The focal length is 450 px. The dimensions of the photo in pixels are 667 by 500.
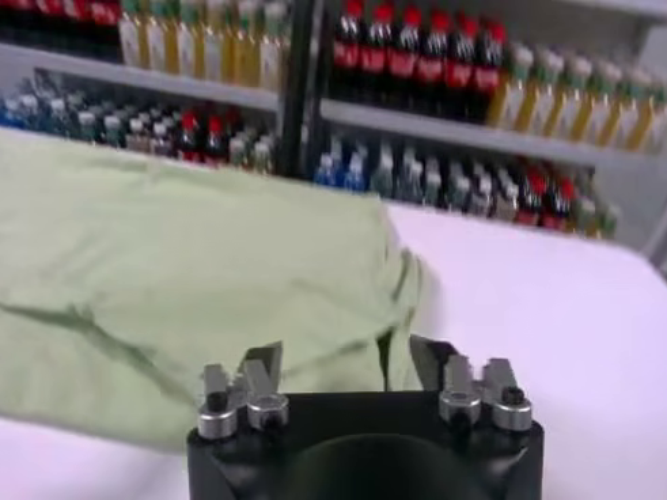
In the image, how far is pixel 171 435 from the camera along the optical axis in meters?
0.23

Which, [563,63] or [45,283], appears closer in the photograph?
[45,283]

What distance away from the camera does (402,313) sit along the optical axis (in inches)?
13.20

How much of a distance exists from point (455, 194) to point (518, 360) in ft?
3.19

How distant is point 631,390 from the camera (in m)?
0.31

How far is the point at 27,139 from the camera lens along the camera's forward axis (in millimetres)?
508

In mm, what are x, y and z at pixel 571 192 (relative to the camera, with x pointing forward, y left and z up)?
(1228, -655, 159)

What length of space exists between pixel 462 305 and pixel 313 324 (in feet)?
0.42

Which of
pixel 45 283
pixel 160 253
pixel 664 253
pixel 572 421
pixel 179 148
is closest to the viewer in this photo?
pixel 572 421

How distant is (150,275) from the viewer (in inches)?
13.31

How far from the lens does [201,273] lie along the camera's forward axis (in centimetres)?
34.9

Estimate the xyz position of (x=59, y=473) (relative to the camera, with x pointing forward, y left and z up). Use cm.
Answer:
(20.6, 12.6, -10.3)

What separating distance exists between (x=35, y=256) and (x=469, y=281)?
1.142ft

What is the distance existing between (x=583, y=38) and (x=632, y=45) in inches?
5.83

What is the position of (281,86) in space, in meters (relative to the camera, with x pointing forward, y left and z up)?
(1.086, 0.123, 0.392)

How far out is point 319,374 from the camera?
28.1 centimetres

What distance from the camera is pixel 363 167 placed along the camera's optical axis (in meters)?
1.28

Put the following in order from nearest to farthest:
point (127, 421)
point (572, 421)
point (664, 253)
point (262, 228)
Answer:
point (127, 421)
point (572, 421)
point (262, 228)
point (664, 253)

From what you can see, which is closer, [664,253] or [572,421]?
[572,421]

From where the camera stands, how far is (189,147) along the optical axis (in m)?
1.26

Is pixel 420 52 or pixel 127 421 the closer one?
pixel 127 421

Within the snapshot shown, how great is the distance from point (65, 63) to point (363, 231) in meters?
1.15

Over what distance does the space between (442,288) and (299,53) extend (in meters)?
0.83
